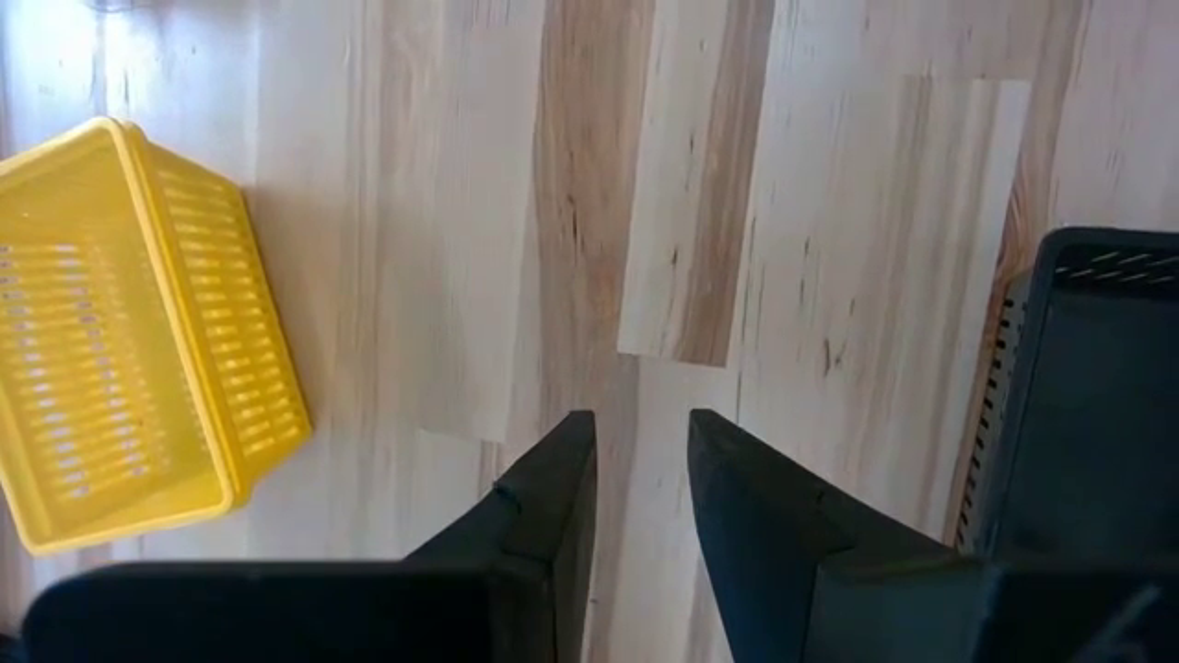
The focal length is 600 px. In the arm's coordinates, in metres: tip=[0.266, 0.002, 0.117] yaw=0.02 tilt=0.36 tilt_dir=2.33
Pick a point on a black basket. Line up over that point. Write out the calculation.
Black basket: pixel (1071, 496)
Spot straight below the gripper: (703, 358)
Gap right in the picture ~ 0.130 m
Gap up in the picture ~ -0.047 m
Picture right, in the arm's axes = (cos(yaw), sin(yaw)) = (cos(0.02), sin(0.02)) = (1.000, 0.020)
Picture up, in the arm's axes = (-sin(yaw), cos(yaw)) = (-0.020, 1.000)
Move = gap right * picture right + gap up * picture up = 0.130 * (1.000, 0.020) + (-0.047) * (-0.020, 1.000) = (0.131, -0.044) m
Target = tip + move = (0.266, 0.002) + (0.131, -0.044) = (0.397, -0.042) m
Distance to move = sqrt(0.131**2 + (-0.044)**2) = 0.138 m
Lined up to begin with (within 0.02 m)? 0.138 >= 0.02, so no
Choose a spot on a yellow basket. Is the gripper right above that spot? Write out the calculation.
Yellow basket: pixel (153, 411)
Spot straight below the gripper: (703, 358)
Gap right in the picture ~ -0.269 m
Gap up in the picture ~ -0.033 m
Picture right, in the arm's axes = (cos(yaw), sin(yaw)) = (cos(0.02), sin(0.02)) = (1.000, 0.020)
Picture up, in the arm's axes = (-sin(yaw), cos(yaw)) = (-0.020, 1.000)
Move = gap right * picture right + gap up * picture up = -0.269 * (1.000, 0.020) + (-0.033) * (-0.020, 1.000) = (-0.268, -0.038) m
Target = tip + move = (0.266, 0.002) + (-0.268, -0.038) = (-0.002, -0.036) m
Distance to move = sqrt((-0.268)**2 + (-0.038)**2) = 0.271 m
Lined up (within 0.02 m)? 0.271 >= 0.02, so no
